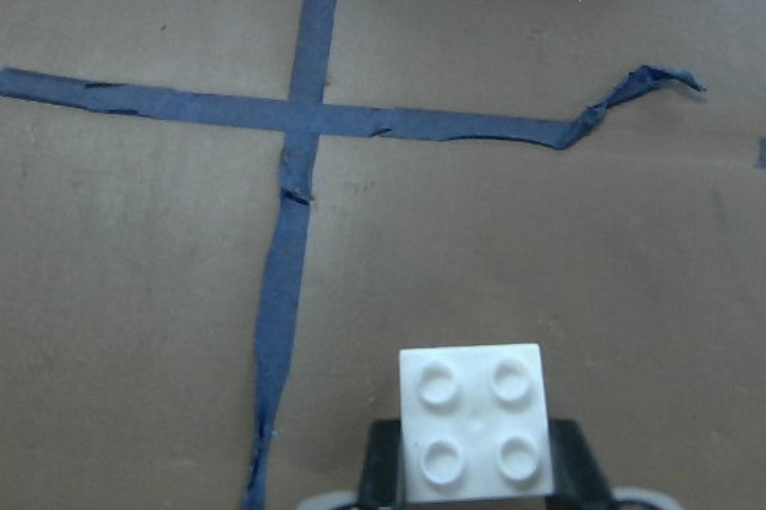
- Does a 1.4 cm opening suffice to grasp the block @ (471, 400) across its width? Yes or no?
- No
